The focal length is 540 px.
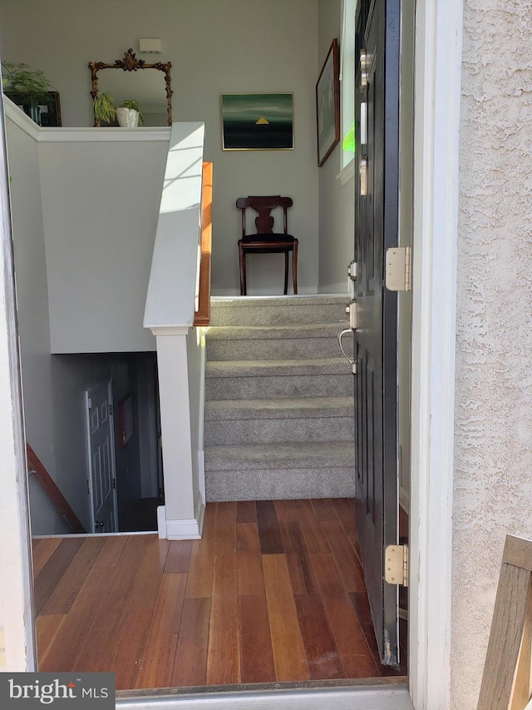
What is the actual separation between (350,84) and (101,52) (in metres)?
2.75

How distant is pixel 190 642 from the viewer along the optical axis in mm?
1633

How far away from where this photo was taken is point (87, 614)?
1807 millimetres

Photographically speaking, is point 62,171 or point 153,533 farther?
point 62,171

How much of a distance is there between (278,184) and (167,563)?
4.39 metres

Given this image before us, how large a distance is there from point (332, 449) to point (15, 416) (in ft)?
6.37

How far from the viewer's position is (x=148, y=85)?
5.43 metres

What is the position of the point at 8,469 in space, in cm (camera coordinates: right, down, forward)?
(-56, 25, 117)

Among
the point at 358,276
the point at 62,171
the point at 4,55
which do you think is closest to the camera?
the point at 358,276

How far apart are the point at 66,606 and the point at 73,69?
5.28m

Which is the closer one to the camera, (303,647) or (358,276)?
(303,647)

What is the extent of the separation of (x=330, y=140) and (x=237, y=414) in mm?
2899

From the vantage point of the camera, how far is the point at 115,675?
58.2 inches

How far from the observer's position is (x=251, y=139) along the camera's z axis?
553 cm

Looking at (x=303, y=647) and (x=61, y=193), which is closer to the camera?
(x=303, y=647)

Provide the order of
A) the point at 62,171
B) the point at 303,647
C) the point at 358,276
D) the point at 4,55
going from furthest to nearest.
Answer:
the point at 4,55, the point at 62,171, the point at 358,276, the point at 303,647

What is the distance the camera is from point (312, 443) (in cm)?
297

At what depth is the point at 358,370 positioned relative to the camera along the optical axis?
1993mm

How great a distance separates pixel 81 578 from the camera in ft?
6.72

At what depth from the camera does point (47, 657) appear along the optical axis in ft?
5.17

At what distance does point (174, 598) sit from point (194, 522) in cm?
46

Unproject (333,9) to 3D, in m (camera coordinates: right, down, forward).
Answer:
(0.57, -2.91, 4.54)

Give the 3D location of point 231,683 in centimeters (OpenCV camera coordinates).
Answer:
(-9, 87, 143)
